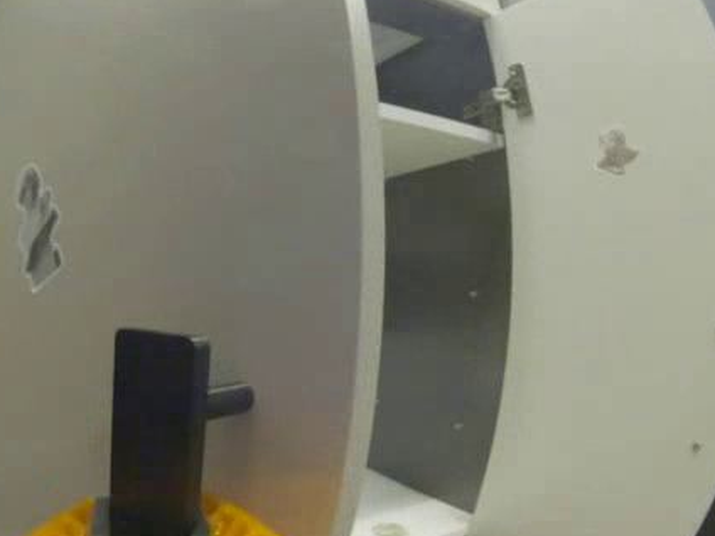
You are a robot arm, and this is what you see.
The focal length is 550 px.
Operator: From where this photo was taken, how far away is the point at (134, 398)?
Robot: About 9.6 cm from the camera.
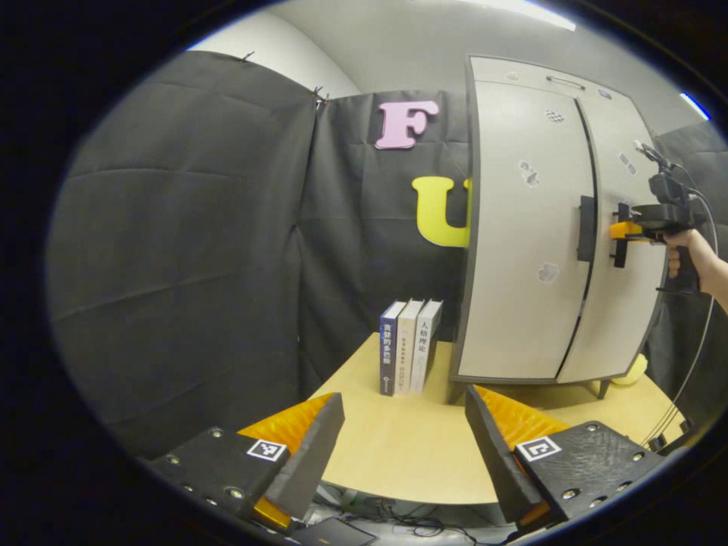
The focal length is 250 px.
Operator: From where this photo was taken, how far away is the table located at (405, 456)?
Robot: About 36.9 cm from the camera.
